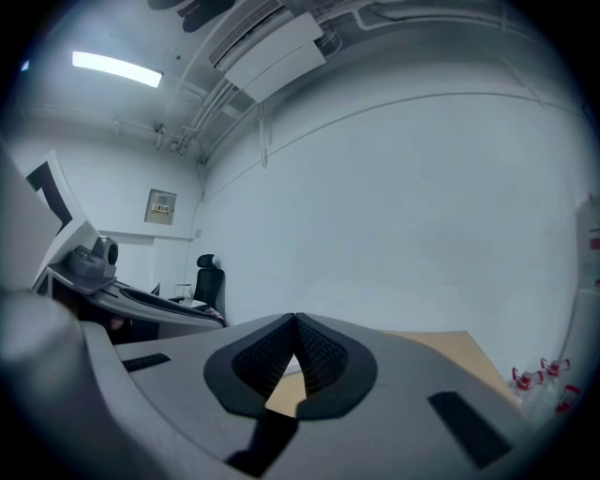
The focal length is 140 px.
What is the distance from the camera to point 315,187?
908mm

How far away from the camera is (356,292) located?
0.70m

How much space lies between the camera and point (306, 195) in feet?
3.11

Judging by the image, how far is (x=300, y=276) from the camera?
3.001 ft

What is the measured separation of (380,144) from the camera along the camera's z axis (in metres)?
0.67

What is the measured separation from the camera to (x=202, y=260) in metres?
1.53

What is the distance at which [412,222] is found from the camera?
57.5 cm

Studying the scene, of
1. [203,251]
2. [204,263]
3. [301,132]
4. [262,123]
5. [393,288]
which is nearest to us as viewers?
[393,288]

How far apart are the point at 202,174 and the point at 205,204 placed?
2.292 ft

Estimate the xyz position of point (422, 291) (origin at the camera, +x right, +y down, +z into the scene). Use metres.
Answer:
(0.571, 0.221, 0.516)

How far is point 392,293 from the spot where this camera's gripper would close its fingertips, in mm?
701

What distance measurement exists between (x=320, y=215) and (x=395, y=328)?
75.6cm

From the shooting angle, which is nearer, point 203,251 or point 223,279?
point 223,279

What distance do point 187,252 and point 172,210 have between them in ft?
2.36

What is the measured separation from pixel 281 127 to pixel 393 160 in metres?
1.12

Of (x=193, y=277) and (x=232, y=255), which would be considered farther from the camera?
(x=193, y=277)

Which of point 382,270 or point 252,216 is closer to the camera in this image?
point 382,270

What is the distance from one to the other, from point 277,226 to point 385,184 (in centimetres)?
78.3

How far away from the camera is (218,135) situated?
1726mm

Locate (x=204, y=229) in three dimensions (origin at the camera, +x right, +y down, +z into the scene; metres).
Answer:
(-1.443, -0.220, 1.931)

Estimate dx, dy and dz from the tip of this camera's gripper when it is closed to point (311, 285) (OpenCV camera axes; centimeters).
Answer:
(8.5, 20.9, 75.4)

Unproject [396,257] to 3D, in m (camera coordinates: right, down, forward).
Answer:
(0.471, 0.067, 0.609)

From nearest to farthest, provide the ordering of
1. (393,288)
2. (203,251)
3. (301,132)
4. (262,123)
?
1. (393,288)
2. (301,132)
3. (262,123)
4. (203,251)

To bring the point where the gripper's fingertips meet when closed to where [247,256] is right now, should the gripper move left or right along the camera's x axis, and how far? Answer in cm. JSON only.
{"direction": "left", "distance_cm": 46.3}

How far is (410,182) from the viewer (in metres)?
0.58

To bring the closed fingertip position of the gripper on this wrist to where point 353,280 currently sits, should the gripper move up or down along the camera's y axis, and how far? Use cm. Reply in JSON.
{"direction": "down", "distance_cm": 14.7}

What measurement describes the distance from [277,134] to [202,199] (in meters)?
1.74
